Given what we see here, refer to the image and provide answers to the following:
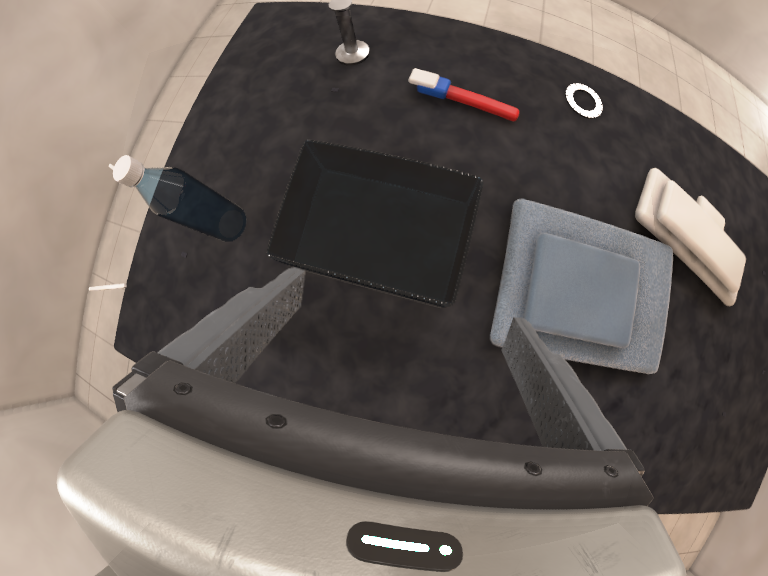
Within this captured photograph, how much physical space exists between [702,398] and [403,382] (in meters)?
0.636

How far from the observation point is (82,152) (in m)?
1.137

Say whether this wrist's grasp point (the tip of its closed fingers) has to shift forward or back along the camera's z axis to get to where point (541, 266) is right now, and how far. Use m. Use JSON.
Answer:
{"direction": "forward", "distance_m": 0.272}

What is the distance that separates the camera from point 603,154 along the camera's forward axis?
0.533 metres

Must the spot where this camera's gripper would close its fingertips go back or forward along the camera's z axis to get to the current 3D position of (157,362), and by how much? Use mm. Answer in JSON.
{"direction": "back", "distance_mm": 120}

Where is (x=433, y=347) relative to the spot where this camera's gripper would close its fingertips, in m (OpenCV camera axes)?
(0.064, 0.079, 0.327)

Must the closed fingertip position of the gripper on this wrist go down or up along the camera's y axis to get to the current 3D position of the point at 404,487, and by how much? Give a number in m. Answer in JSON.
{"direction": "down", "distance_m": 0.023}

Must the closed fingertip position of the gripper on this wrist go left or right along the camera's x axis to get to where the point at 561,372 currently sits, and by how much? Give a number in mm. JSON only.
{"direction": "right", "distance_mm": 66}

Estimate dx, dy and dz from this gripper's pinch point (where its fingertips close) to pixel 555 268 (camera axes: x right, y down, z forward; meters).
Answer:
(0.243, -0.044, 0.269)

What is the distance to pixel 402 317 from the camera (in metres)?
0.541

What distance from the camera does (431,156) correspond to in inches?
21.92

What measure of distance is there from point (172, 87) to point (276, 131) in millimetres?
1573

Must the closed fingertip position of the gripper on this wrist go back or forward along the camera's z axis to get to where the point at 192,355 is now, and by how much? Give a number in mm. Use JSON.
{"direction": "back", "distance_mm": 109}

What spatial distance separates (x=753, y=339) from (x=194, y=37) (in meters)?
2.789

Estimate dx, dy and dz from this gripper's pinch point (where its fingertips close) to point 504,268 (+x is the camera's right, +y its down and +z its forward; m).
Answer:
(0.173, -0.045, 0.308)

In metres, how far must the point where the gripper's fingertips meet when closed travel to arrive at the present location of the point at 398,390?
0.358

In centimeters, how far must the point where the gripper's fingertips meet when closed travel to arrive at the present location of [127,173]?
34.2

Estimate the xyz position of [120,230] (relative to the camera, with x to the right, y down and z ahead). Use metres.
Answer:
(-1.369, -0.299, 1.429)

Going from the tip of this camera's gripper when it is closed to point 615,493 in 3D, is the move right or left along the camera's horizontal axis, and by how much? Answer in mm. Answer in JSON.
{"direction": "right", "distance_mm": 41}

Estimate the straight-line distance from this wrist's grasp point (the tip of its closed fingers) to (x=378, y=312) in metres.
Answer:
0.339
